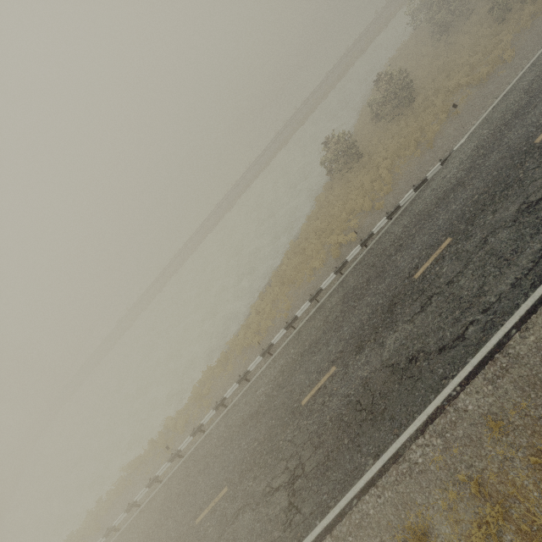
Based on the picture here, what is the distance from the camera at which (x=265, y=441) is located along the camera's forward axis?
12258mm

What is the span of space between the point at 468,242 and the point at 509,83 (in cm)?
1084

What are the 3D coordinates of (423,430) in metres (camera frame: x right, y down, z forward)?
(4.86, 5.07, 8.61)

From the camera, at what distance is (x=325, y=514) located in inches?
359

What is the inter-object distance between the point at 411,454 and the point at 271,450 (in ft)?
19.2

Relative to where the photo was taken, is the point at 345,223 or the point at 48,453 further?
the point at 48,453

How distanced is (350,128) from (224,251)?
61.2 ft

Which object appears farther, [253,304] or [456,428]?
[253,304]

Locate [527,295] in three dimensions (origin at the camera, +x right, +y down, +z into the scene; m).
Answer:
(8.14, 0.79, 8.61)

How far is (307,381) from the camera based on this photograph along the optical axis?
1250cm

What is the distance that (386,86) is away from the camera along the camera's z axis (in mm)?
19094

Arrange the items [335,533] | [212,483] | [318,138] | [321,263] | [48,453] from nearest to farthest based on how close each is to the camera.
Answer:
[335,533]
[212,483]
[321,263]
[318,138]
[48,453]

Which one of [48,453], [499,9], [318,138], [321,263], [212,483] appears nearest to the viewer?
[212,483]

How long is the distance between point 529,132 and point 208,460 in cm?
2156

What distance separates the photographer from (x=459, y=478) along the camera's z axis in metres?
7.34

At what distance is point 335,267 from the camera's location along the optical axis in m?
14.8

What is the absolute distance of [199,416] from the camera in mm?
17141

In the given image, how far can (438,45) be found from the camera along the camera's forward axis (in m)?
22.3

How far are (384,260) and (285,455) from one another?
9.81 metres

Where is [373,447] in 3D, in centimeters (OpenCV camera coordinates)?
(347, 601, 923)

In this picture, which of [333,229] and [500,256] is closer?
[500,256]
